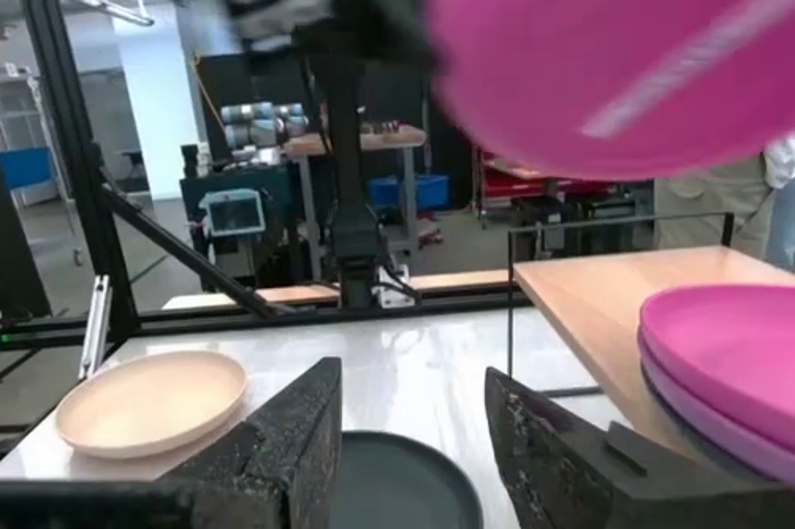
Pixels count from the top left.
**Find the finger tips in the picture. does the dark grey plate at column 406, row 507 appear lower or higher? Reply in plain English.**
The dark grey plate at column 406, row 507 is lower in the picture.

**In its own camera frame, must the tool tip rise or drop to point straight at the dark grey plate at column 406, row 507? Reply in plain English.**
Head down to aim at the dark grey plate at column 406, row 507.

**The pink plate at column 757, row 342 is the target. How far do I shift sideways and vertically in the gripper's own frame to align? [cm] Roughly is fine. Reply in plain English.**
The sideways and vertical offset from the gripper's axis to the pink plate at column 757, row 342 is 19 centimeters right and 6 centimeters down.

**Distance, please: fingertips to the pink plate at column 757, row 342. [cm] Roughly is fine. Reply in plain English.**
It's 23 centimeters.

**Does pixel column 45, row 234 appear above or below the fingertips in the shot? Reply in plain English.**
Pixel column 45, row 234 appears above the fingertips in the shot.

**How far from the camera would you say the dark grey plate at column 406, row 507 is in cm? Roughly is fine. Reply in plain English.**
About 38 centimeters from the camera.

